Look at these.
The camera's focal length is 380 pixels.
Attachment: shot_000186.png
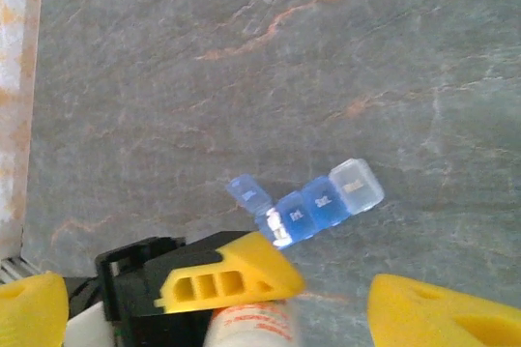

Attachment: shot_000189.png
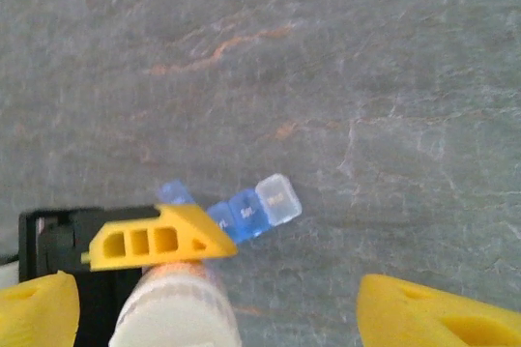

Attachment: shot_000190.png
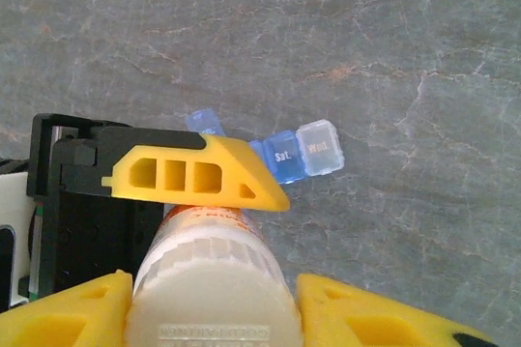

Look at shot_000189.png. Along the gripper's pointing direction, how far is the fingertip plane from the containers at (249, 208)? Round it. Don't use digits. eight inches
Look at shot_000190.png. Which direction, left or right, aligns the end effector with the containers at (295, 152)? right
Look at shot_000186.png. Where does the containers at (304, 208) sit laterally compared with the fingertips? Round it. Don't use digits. right: three inches
